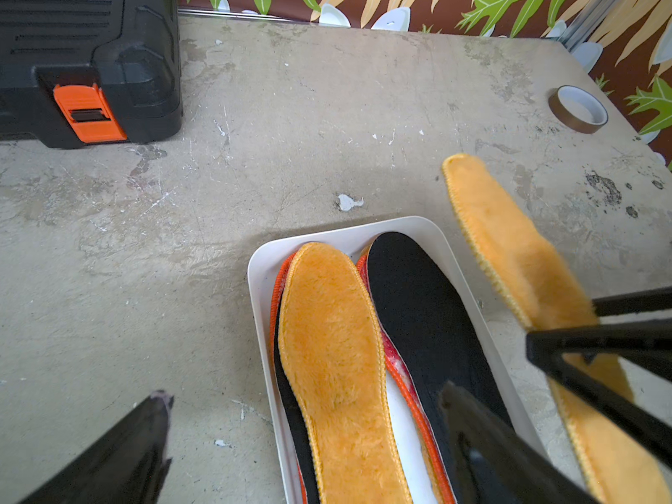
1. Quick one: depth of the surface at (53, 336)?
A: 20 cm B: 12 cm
A
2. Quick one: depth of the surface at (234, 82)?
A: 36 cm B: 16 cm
A
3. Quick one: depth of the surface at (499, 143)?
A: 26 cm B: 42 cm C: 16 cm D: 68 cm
B
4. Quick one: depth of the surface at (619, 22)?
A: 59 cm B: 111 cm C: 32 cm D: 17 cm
A
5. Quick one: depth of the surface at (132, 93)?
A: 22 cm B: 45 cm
A
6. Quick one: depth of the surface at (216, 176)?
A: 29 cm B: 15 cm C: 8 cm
A
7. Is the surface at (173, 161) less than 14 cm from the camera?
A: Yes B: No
B
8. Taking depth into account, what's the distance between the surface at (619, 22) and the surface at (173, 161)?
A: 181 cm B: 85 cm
B
